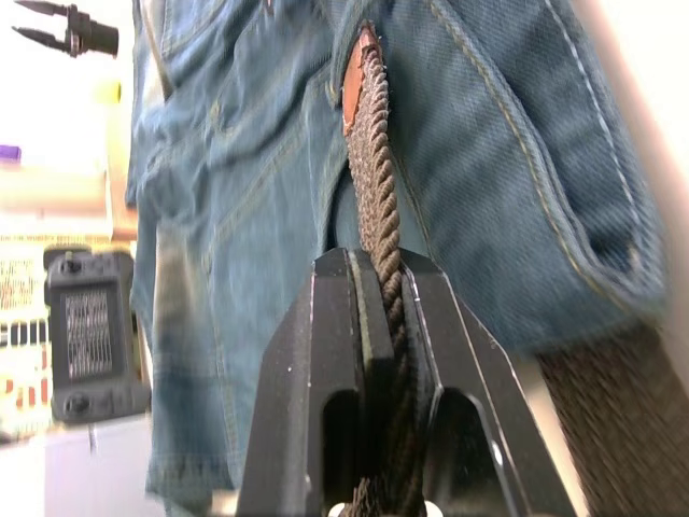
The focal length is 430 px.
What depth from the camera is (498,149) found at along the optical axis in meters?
0.093

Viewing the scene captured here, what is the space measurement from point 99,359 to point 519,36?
0.550 meters

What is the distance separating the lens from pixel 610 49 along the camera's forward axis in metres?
0.084

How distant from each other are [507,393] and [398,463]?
0.062 ft

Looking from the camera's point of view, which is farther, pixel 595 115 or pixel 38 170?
pixel 38 170

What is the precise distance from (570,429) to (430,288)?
0.164ft

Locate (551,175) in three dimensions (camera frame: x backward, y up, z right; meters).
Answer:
(-0.084, 0.016, 0.042)

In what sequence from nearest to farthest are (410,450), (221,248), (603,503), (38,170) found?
(410,450) → (603,503) → (221,248) → (38,170)

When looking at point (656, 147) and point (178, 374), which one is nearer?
point (656, 147)

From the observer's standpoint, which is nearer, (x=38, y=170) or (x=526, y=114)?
(x=526, y=114)

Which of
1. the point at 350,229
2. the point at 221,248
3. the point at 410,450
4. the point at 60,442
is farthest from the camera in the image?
the point at 60,442

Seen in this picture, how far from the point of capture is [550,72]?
8.9cm

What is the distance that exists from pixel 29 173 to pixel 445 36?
2.010 ft

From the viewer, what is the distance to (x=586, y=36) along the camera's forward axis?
8.5 centimetres

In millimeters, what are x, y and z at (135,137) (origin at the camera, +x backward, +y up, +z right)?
(-504, 143, -250)

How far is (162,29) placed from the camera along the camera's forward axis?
0.409 meters

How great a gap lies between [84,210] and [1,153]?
115 millimetres

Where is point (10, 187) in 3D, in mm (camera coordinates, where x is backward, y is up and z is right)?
(-536, 88, -429)

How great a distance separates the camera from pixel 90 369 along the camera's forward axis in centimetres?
48.9

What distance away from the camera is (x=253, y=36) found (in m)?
0.232

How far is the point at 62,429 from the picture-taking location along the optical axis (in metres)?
0.474

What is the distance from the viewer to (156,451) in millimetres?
271

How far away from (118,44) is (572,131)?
0.785 metres
